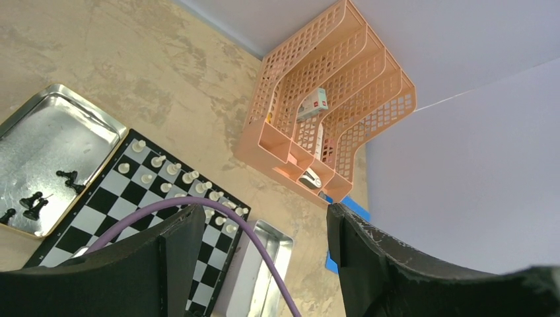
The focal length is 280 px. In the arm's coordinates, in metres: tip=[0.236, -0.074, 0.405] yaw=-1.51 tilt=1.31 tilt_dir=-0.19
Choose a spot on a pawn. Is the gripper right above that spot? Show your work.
Pawn: pixel (26, 201)
Where the gripper would land: (97, 249)
Gap right in the image ≈ -0.096 m
Gap up in the image ≈ 0.055 m
Image right, in the arm's axes = (cos(yaw), sin(yaw)) = (cos(-1.51), sin(-1.51)) = (0.061, -0.998)
Image up, in the arm's axes = (-sin(yaw), cos(yaw)) = (0.998, 0.061)
Move = gap right · image right + gap up · image up = -0.096 · (0.061, -0.998) + 0.055 · (0.998, 0.061) = (0.049, 0.099) m
Goal = tip + move = (0.236, -0.074) + (0.049, 0.099) = (0.285, 0.025) m
Length of the move = √(0.049² + 0.099²) = 0.110 m
Lined up (within 0.02 m)? 0.110 ≥ 0.02, so no
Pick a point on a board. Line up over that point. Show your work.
Board: pixel (117, 194)
Where the gripper would land: (97, 249)
Gap right in the image ≈ 0.008 m
Gap up in the image ≈ 0.083 m
Image right, in the arm's axes = (cos(yaw), sin(yaw)) = (cos(-1.51), sin(-1.51)) = (0.061, -0.998)
Image up, in the arm's axes = (-sin(yaw), cos(yaw)) = (0.998, 0.061)
Move = gap right · image right + gap up · image up = 0.008 · (0.061, -0.998) + 0.083 · (0.998, 0.061) = (0.083, -0.003) m
Goal = tip + move = (0.236, -0.074) + (0.083, -0.003) = (0.319, -0.077) m
Length of the move = √(0.083² + (-0.003)²) = 0.083 m
Lined up before the move (within 0.02 m)? 0.083 ≥ 0.02, so no
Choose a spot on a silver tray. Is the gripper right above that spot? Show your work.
Silver tray: pixel (61, 135)
Where the gripper would land: (97, 249)
Gap right in the image ≈ -0.082 m
Gap up in the image ≈ 0.159 m
Image right, in the arm's axes = (cos(yaw), sin(yaw)) = (cos(-1.51), sin(-1.51)) = (0.061, -0.998)
Image up, in the arm's axes = (-sin(yaw), cos(yaw)) = (0.998, 0.061)
Move = gap right · image right + gap up · image up = -0.082 · (0.061, -0.998) + 0.159 · (0.998, 0.061) = (0.154, 0.092) m
Goal = tip + move = (0.236, -0.074) + (0.154, 0.092) = (0.390, 0.018) m
Length of the move = √(0.154² + 0.092²) = 0.179 m
Lined up (within 0.02 m)? 0.179 ≥ 0.02, so no
